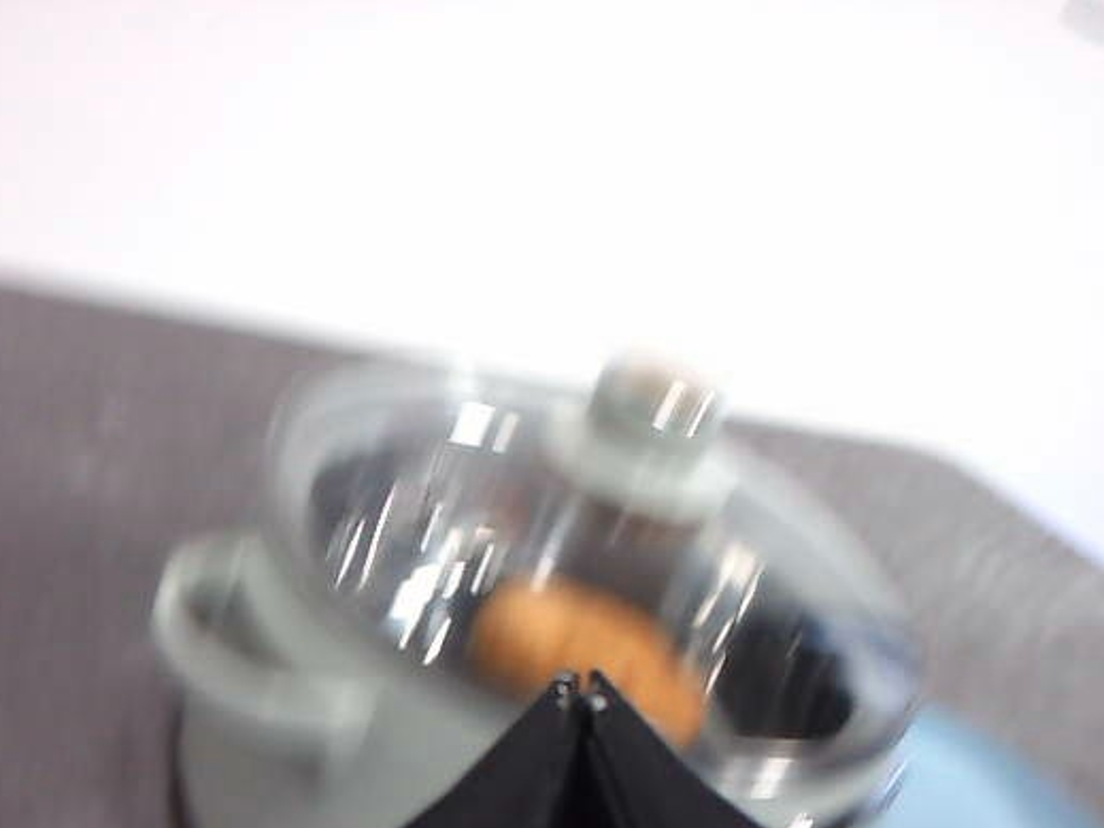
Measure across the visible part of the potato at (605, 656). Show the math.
True span ≈ 9.5 cm
Edges: (477, 618), (701, 685)
Span in the image = √((701 − 477)² + (685 − 618)²) = 234 px
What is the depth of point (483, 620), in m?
0.358
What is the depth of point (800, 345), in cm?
105.6
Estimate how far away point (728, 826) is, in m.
0.088
